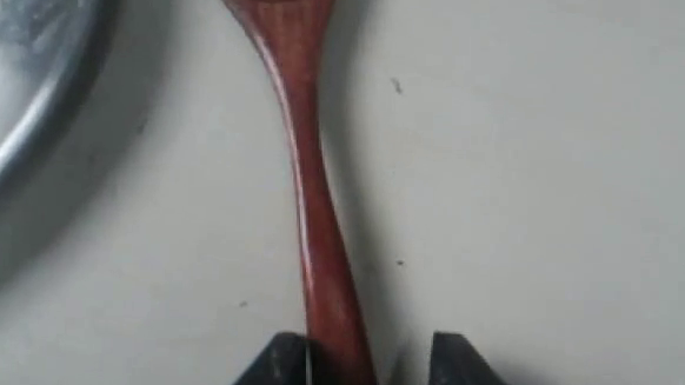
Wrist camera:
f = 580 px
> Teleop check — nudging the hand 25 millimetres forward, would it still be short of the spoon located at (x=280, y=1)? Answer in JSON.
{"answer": true}
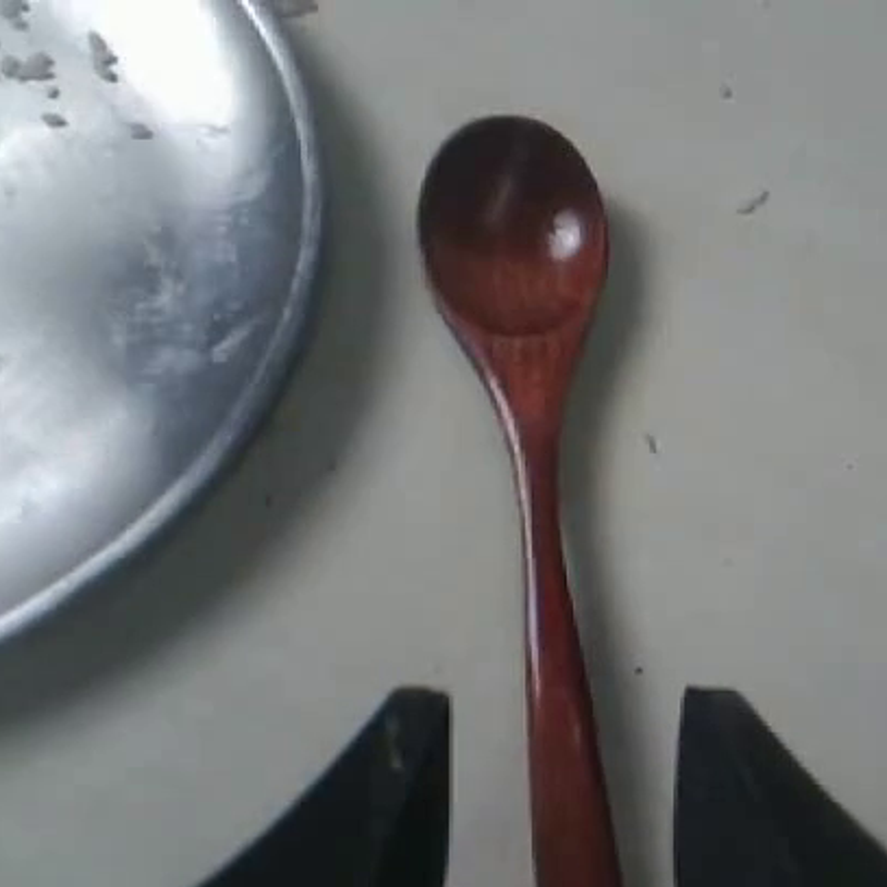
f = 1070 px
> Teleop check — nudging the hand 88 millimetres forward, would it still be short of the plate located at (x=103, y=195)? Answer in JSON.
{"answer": true}
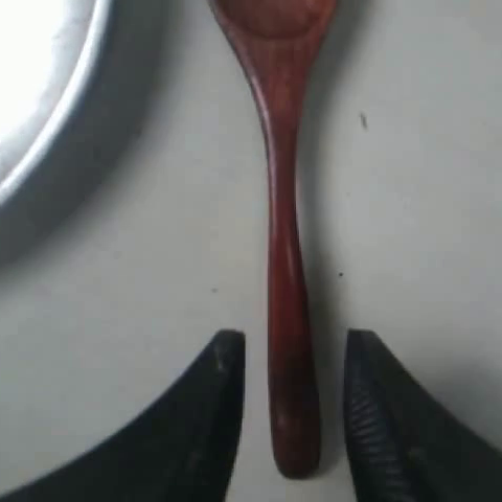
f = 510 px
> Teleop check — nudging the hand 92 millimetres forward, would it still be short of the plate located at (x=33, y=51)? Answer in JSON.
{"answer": false}
